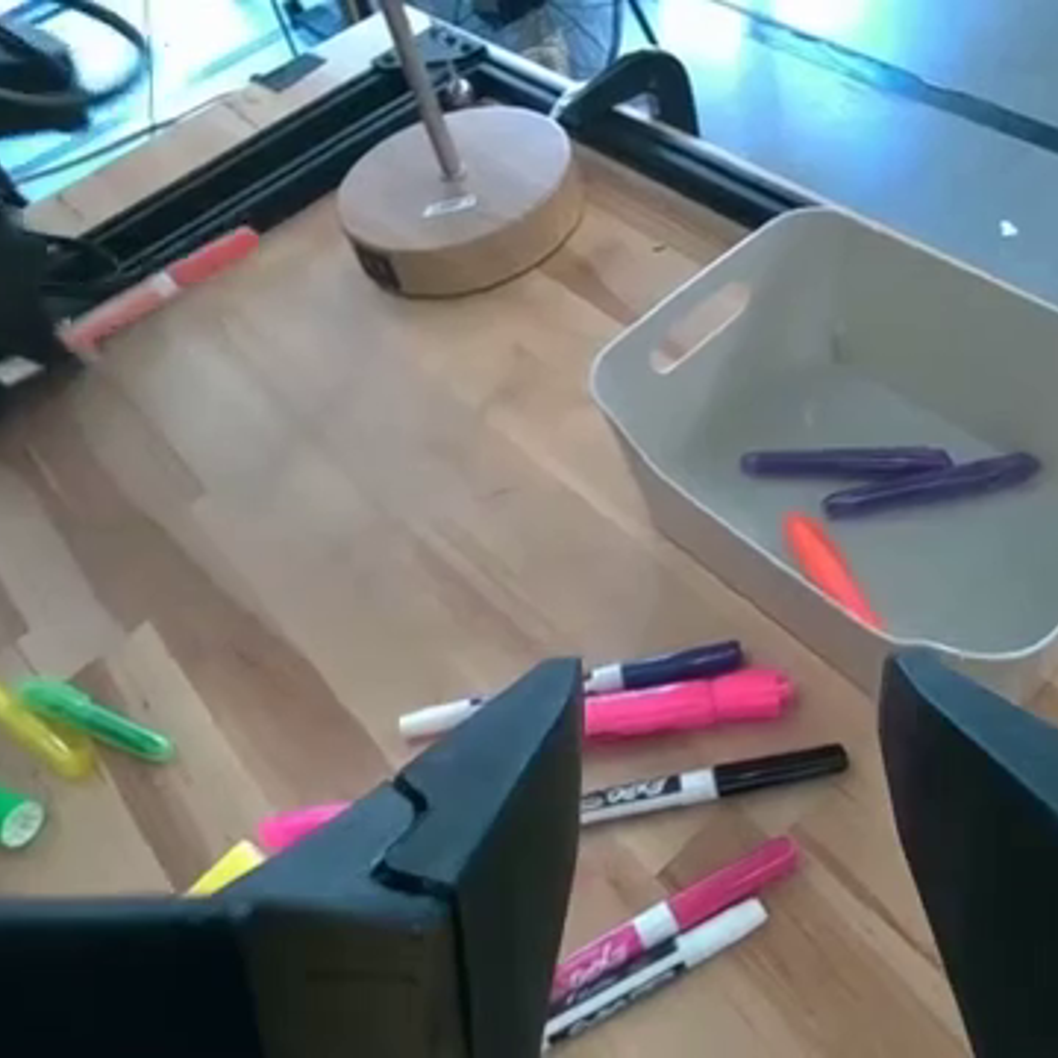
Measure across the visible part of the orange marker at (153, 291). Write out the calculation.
Actual span ~ 12.5 cm
Endpoints: (69, 346), (249, 230)
Span in the image = sqrt((249 - 69)**2 + (346 - 230)**2) = 214 px
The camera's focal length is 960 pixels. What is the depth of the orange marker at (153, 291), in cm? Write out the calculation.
Depth = focal length * actual span / span in the image = 960 * 12.5 / 214 = 56.1 cm
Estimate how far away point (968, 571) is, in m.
0.38
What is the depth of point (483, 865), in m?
0.07
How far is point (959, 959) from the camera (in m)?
0.09
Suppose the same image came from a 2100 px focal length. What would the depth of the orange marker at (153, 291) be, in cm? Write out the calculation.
Depth = focal length * actual span / span in the image = 2100 * 12.5 / 214 = 122.7 cm
